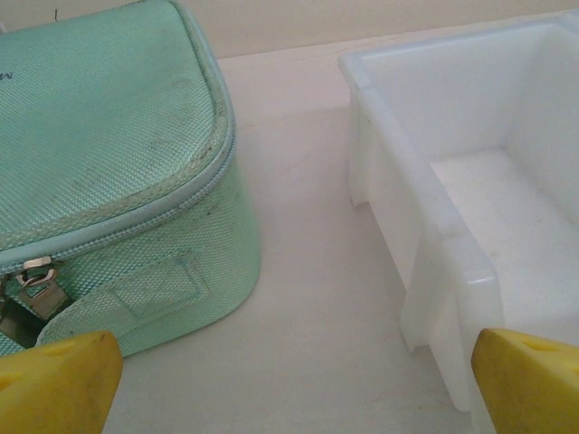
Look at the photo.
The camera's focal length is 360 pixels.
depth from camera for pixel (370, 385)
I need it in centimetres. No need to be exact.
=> It's 15 centimetres away.
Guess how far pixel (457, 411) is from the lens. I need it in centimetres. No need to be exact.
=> I'd estimate 14 centimetres.
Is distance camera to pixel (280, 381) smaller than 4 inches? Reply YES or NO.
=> NO
